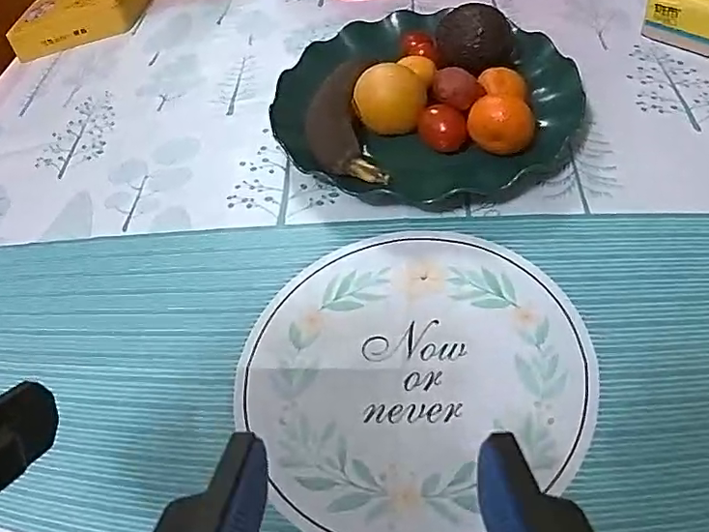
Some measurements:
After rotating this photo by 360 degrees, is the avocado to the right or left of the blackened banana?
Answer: right
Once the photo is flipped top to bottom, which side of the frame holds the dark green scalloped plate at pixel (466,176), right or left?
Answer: right
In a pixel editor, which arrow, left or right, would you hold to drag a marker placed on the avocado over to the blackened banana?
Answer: left
